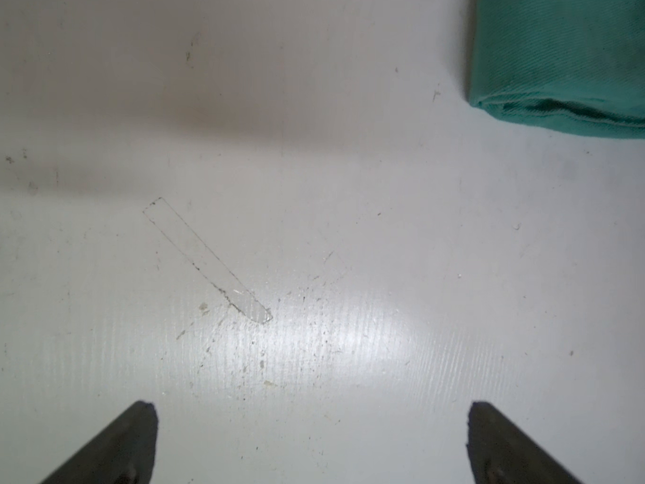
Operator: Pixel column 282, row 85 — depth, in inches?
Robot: 6.4 inches
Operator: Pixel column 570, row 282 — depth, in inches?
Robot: 9.9 inches
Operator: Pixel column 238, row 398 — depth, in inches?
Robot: 7.7 inches
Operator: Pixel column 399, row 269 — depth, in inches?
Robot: 8.1 inches
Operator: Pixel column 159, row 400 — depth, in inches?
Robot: 7.2 inches
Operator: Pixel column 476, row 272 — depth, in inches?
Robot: 8.8 inches
